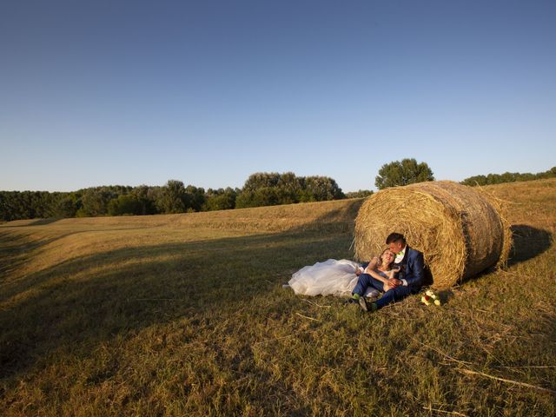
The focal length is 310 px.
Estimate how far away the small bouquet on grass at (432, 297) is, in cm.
527.0
